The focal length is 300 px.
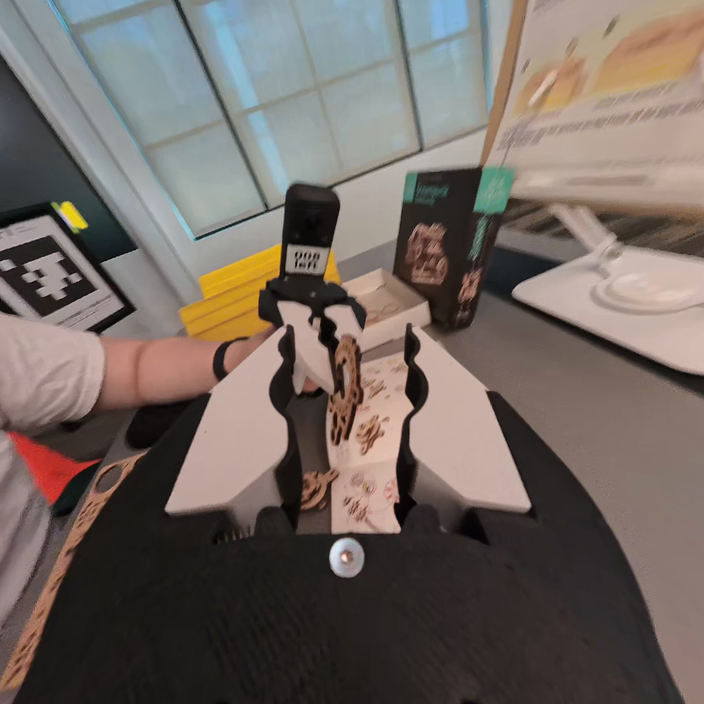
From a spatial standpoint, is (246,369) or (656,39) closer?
(246,369)

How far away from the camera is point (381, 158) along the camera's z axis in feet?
9.048

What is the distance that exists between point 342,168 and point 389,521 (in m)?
3.092

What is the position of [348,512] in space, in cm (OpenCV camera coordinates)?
(-0.2, 12.4, 22.8)

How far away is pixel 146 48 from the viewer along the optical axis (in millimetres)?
2073

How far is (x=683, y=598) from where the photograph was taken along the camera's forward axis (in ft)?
0.468

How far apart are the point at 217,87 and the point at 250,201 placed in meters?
0.788

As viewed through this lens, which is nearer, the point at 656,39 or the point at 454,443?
the point at 454,443

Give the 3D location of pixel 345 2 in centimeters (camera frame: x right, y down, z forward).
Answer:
(-4.9, -264.1, 223.4)

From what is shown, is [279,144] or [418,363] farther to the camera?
[279,144]

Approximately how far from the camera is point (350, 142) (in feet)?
8.660

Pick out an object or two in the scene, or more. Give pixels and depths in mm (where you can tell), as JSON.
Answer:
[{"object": "white tray", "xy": [396, 304]}, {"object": "punched wooden sheet", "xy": [86, 518]}, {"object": "white monitor stand", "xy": [609, 297], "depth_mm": 323}, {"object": "dark kit box", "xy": [446, 251], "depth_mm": 352}]

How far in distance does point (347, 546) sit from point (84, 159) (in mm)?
2978

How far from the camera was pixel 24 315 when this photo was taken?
683 mm

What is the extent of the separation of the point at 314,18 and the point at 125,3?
4.146ft

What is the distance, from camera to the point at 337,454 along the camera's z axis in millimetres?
266

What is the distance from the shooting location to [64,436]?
1949 millimetres

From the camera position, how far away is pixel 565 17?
0.828 ft
